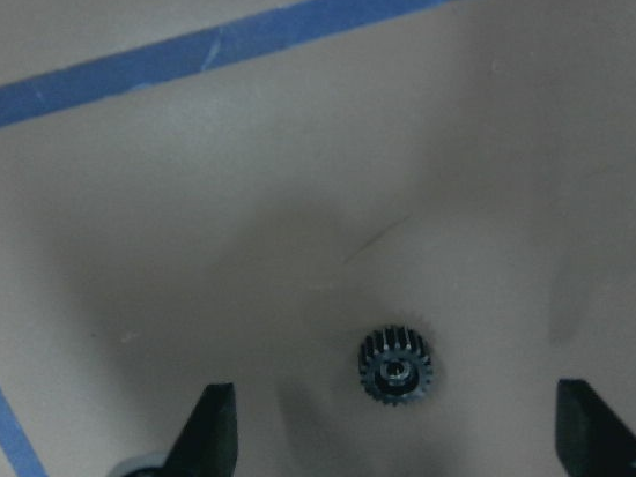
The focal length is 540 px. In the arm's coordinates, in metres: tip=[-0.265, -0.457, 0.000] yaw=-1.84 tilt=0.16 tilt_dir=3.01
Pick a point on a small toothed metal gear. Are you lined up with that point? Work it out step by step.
Small toothed metal gear: at (396, 367)
Spot straight below the gripper: (391, 388)
Error right in the picture: about 0.001 m
Error up in the picture: about 0.004 m
Picture right, in the arm's axes = (cos(yaw), sin(yaw)) = (cos(-1.84), sin(-1.84)) = (-0.266, -0.964)
Picture up, in the arm's axes = (-sin(yaw), cos(yaw)) = (0.964, -0.266)
Move = error right * picture right + error up * picture up = 0.001 * (-0.266, -0.964) + 0.004 * (0.964, -0.266) = (0.004, -0.002) m
Goal = tip + move = (-0.265, -0.457) + (0.004, -0.002) = (-0.261, -0.459) m
Distance to move = sqrt(0.004^2 + (-0.002)^2) = 0.004 m
Lined up (within 0.02 m)? 0.004 < 0.02, so yes
